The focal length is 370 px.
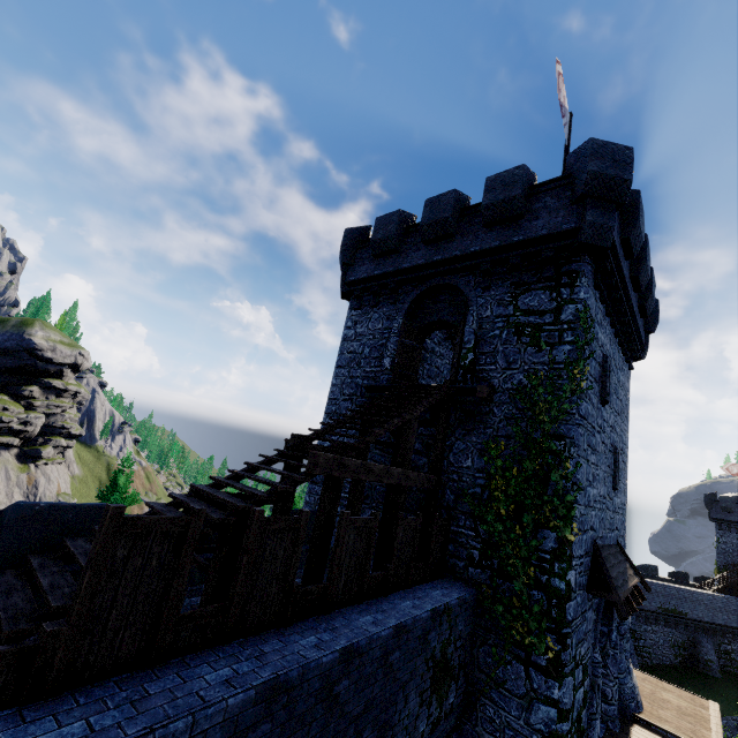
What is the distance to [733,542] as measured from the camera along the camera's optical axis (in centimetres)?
4231

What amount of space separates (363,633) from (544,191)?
42.4 ft

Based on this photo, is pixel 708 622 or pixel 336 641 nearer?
pixel 336 641

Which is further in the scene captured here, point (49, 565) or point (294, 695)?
point (49, 565)

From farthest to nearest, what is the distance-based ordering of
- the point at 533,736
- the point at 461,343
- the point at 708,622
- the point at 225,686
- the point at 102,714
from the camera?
the point at 708,622 → the point at 461,343 → the point at 533,736 → the point at 225,686 → the point at 102,714

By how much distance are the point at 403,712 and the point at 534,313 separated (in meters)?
10.2

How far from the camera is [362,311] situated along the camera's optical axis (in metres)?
16.4

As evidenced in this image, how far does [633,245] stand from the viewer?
1238 centimetres

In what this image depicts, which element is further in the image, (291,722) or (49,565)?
(49,565)

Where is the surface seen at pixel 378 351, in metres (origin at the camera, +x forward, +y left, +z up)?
(15.03, -0.40, 0.73)

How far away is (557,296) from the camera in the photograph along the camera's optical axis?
11023 mm

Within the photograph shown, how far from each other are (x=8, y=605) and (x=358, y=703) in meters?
4.87

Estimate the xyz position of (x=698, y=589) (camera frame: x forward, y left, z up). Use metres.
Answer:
(36.97, -32.98, -22.12)

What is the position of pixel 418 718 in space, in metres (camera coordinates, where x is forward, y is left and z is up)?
(7.22, -0.96, -6.85)

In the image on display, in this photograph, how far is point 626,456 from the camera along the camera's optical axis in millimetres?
16219

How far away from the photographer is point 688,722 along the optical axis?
1316 centimetres

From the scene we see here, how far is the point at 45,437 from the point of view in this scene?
72.6m

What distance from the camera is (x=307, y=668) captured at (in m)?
4.79

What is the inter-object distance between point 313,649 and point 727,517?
58663mm

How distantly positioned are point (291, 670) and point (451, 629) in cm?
526

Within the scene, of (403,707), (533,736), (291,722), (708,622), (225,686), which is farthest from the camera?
(708,622)

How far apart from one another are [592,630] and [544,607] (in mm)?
3186

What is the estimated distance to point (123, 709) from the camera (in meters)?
3.46
